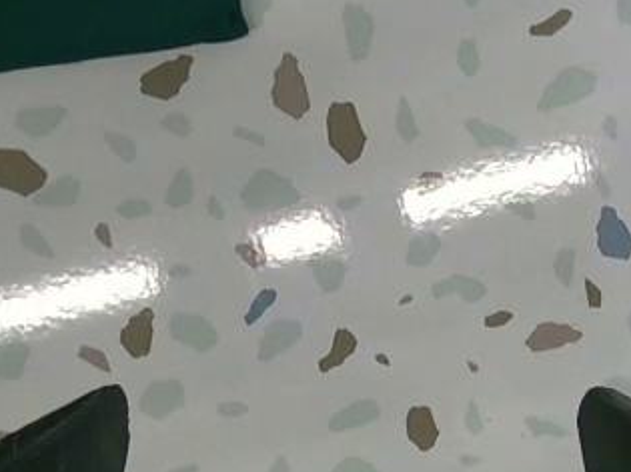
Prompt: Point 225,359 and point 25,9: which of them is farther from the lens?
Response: point 225,359

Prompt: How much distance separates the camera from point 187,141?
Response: ~0.271 meters

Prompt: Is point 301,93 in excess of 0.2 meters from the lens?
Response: yep

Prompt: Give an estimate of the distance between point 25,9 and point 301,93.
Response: ~0.089 meters

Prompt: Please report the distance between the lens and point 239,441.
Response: ~0.306 meters

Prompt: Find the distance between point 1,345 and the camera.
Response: ~0.294 meters

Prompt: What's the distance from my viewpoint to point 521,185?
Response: ~0.276 meters

